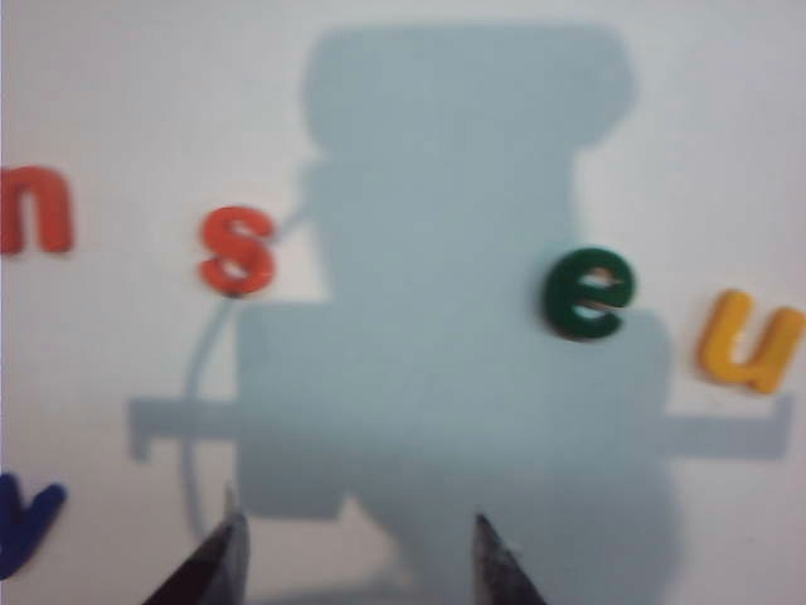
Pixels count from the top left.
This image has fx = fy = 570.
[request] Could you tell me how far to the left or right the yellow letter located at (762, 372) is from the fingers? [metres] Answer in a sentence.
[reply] Relative to the jaws, the side-to-side position of the yellow letter located at (762, 372) is 0.100 metres right.
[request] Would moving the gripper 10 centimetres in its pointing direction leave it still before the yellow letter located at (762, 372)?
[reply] No.
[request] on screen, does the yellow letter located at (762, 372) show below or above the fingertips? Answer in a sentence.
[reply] In the shot, the yellow letter located at (762, 372) is above the fingertips.
